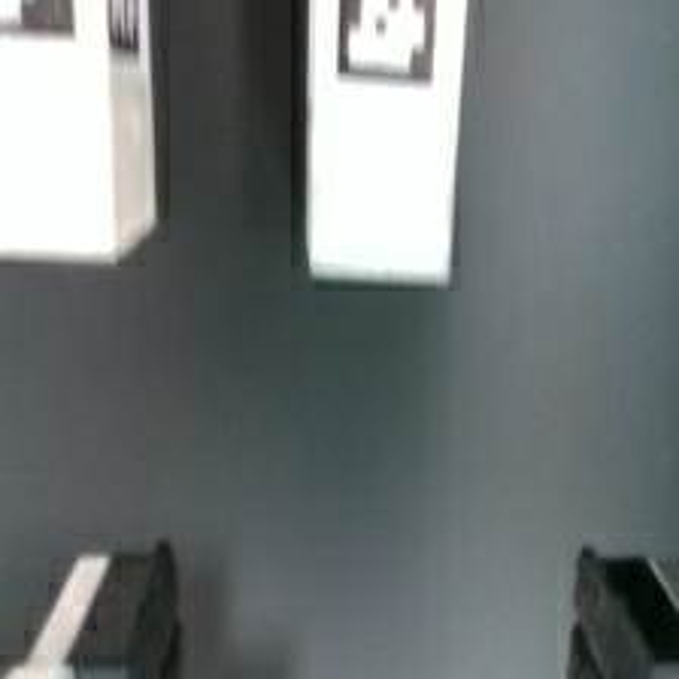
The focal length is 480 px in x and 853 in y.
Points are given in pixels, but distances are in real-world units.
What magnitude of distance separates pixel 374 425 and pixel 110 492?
2.93 inches

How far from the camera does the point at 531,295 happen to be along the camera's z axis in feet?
0.455

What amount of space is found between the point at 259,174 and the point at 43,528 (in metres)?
0.082

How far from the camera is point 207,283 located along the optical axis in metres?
0.128

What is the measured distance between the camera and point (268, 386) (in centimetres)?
13.4

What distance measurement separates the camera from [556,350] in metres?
0.142

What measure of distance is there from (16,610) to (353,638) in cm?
9.7

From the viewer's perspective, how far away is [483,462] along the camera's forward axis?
0.475 ft

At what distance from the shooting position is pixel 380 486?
0.142 meters

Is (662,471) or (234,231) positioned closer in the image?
(234,231)

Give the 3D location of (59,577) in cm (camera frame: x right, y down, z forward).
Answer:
(-8.0, 3.9, 13.5)

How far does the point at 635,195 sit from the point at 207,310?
12.2 cm

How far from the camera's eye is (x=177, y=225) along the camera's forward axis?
0.409 feet

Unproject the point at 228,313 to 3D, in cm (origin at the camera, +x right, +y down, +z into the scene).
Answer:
(-3.1, -0.3, 13.0)

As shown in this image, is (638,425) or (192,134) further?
(638,425)

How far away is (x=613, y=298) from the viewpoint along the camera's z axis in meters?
0.142

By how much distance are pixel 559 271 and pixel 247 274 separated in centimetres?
8.9

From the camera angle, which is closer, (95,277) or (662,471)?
(95,277)

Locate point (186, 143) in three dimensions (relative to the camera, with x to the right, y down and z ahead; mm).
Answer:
(-40, -27, 121)

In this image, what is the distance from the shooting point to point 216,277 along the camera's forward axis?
0.419 feet
